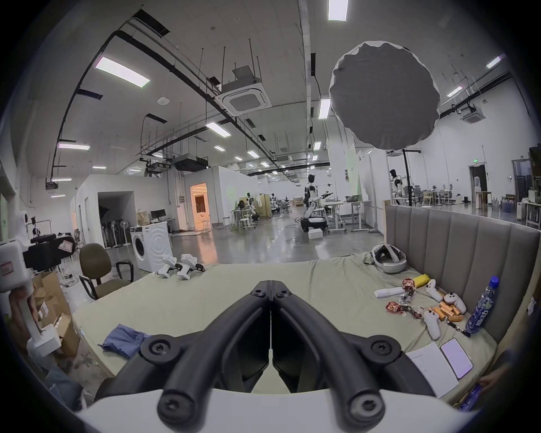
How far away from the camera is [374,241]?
264.9cm

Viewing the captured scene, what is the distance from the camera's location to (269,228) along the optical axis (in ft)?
18.470

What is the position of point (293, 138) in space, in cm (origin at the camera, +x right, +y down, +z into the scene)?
(121.6, -418.2, 782.3)

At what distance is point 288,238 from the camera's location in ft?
13.124

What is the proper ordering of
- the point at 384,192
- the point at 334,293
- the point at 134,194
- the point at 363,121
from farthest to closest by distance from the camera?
the point at 134,194 > the point at 384,192 > the point at 363,121 > the point at 334,293

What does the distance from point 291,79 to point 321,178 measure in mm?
4451

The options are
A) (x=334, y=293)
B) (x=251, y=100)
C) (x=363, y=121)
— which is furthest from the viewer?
(x=251, y=100)

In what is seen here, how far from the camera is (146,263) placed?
2.225 metres

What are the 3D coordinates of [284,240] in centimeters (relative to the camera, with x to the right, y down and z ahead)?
(33.0, 58.0, 385.7)

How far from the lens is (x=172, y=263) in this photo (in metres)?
1.141

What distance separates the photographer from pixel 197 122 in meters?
5.504

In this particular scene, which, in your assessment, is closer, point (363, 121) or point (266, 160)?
point (363, 121)

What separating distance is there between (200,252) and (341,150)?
6.052 meters

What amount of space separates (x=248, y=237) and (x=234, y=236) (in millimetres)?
621

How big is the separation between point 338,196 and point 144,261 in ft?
20.313

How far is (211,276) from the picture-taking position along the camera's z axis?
1.059m

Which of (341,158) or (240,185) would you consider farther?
(240,185)

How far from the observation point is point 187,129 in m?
5.976

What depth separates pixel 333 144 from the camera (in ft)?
18.803

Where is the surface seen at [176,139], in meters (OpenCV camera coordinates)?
(-3.458, -2.852, 4.801)

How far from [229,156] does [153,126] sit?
14.047 feet

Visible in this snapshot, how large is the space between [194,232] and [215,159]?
13.127ft

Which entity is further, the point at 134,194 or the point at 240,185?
the point at 240,185
